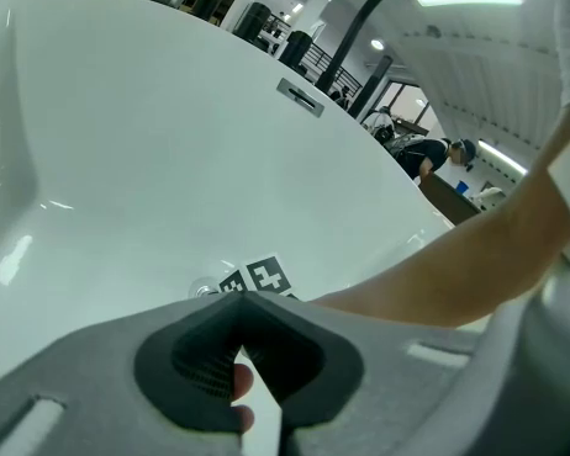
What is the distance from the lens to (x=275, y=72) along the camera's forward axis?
281 millimetres

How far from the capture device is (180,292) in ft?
1.362

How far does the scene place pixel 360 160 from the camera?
0.463 m

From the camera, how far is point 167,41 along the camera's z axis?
0.587 ft

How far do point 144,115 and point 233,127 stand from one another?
17.0 centimetres

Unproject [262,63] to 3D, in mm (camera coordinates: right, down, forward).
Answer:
(-27, -298, 264)

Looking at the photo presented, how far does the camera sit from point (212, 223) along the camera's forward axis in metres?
0.405

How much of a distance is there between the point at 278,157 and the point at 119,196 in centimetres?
35.4

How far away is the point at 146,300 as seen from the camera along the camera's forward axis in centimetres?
35.7

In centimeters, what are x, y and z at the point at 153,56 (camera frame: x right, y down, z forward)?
(-20.7, -29.1, 18.4)

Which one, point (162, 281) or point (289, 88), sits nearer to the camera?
point (289, 88)

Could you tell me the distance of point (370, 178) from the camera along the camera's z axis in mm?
507

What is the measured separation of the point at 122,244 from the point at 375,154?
2.185ft

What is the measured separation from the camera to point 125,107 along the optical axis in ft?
0.691

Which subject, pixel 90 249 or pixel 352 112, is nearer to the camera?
pixel 90 249

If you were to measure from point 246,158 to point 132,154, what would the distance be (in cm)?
22.9

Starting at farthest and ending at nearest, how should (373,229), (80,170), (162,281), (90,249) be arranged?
(373,229)
(162,281)
(90,249)
(80,170)

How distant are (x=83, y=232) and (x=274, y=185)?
0.451 m

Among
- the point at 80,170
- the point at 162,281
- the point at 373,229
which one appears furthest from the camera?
the point at 373,229

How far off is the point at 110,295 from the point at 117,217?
18.2 cm

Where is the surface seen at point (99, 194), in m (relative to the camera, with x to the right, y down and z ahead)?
(-0.381, -0.062, 0.265)

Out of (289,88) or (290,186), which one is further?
(290,186)

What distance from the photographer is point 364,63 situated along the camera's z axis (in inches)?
271.27
